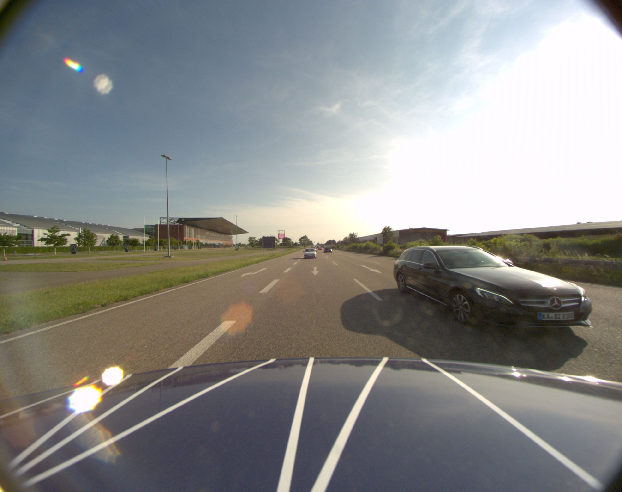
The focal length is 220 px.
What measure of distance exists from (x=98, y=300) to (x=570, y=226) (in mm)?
92590

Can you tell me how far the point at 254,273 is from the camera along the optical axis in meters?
14.1

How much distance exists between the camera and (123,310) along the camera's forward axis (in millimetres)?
6403

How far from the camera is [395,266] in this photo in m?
6.99

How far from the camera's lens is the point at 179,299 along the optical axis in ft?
24.6

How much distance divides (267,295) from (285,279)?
376 centimetres

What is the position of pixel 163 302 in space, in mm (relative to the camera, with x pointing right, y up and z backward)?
(-4919, -1774, -7241)

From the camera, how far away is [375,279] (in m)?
10.4

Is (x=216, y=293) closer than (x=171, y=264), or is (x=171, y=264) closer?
(x=216, y=293)

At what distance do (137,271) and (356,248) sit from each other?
37.0 metres

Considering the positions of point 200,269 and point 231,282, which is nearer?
point 231,282

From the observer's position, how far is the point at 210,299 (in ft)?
24.2

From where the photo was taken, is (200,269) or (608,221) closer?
(200,269)

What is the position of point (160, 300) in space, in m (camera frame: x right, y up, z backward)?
(-5.14, -1.78, -7.41)

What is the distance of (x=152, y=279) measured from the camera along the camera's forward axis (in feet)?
40.2

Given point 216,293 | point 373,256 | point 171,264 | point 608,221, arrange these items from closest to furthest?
point 216,293
point 373,256
point 171,264
point 608,221

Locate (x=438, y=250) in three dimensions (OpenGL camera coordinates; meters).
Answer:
(10.46, -0.21, -18.12)

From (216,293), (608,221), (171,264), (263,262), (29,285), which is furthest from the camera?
(608,221)

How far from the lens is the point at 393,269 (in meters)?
7.31

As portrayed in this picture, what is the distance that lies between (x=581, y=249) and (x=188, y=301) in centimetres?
4192

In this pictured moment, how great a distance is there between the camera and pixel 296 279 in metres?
11.1

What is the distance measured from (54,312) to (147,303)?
2.16 m

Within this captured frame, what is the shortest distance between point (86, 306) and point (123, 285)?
15.1 feet
